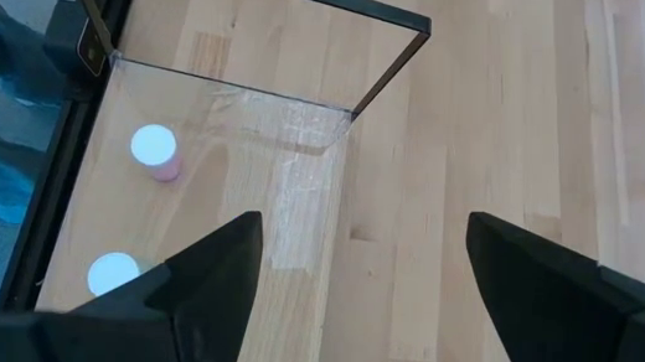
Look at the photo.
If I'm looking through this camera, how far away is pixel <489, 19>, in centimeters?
47.2 cm
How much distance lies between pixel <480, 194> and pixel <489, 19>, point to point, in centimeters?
21.6 cm
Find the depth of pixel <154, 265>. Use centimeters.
29.0 cm
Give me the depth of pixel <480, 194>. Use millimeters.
420 mm
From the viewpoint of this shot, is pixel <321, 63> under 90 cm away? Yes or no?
yes
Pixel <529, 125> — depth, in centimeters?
45.3 cm
